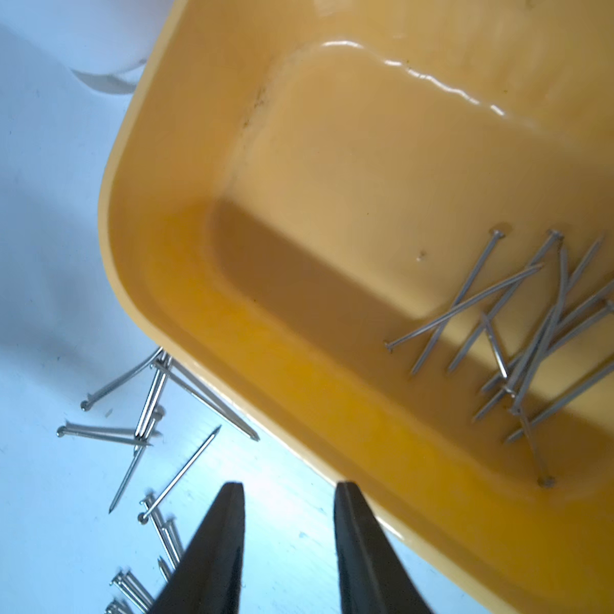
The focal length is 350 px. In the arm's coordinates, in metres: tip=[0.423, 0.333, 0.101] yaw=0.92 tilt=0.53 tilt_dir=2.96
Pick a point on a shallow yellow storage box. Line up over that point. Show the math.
Shallow yellow storage box: at (335, 135)
Where the gripper would land: (305, 464)
Error right in the picture ~ 0.001 m
Error up in the picture ~ 0.130 m
Picture right, in the arm's axes = (cos(yaw), sin(yaw)) = (cos(0.92), sin(0.92)) = (0.606, 0.796)
Picture up, in the arm's axes = (-sin(yaw), cos(yaw)) = (-0.796, 0.606)
Move = error right * picture right + error up * picture up = 0.001 * (0.606, 0.796) + 0.130 * (-0.796, 0.606) = (-0.103, 0.080) m
Target = tip + move = (0.423, 0.333) + (-0.103, 0.080) = (0.320, 0.413) m
Distance to move = sqrt((-0.103)**2 + 0.080**2) = 0.130 m
Lined up to begin with (within 0.02 m)? 0.130 >= 0.02, so no
